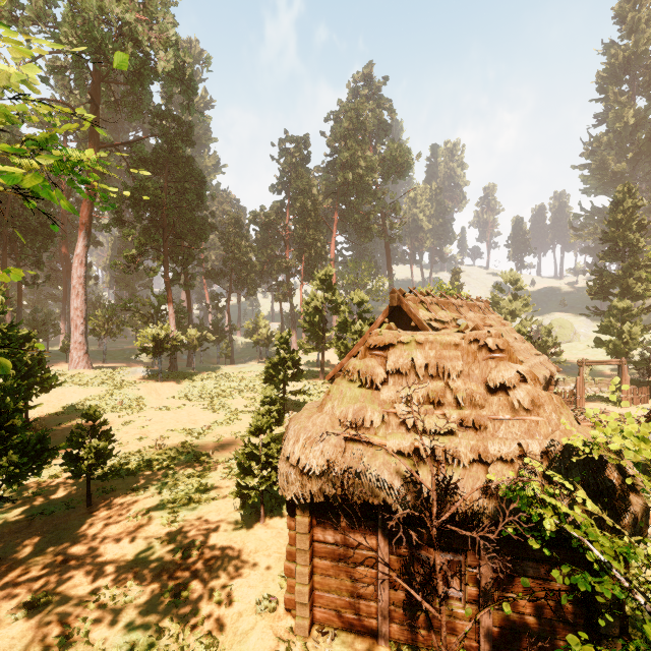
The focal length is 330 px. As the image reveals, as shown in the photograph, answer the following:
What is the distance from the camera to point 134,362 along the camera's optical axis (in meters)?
46.3

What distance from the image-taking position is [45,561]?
9492mm

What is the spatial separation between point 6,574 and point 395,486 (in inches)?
440

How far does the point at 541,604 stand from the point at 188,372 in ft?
113

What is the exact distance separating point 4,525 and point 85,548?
358 centimetres

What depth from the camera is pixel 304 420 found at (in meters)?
7.39

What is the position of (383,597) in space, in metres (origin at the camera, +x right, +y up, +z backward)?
(1.23, -5.73, -6.86)

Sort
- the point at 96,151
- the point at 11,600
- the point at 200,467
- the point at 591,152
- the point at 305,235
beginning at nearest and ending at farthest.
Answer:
1. the point at 11,600
2. the point at 200,467
3. the point at 96,151
4. the point at 305,235
5. the point at 591,152

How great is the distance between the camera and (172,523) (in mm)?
11195

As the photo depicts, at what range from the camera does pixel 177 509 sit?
12.1 m

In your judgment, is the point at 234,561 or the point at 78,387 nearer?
the point at 234,561

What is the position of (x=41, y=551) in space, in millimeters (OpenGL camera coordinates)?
(-8632, -6872, -9883)

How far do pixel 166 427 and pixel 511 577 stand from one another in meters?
19.9

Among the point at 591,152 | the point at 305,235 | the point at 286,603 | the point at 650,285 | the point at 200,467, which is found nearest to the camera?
the point at 286,603

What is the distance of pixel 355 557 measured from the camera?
7094 mm

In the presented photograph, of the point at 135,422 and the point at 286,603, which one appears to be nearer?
the point at 286,603

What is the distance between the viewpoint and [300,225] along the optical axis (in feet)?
170

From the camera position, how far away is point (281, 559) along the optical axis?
941cm

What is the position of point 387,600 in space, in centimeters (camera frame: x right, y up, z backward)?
(129, -579, -685)

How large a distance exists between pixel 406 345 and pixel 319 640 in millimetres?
6751

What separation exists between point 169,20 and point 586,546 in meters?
46.8

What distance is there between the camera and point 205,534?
35.0ft

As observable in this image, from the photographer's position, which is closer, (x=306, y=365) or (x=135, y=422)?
(x=135, y=422)
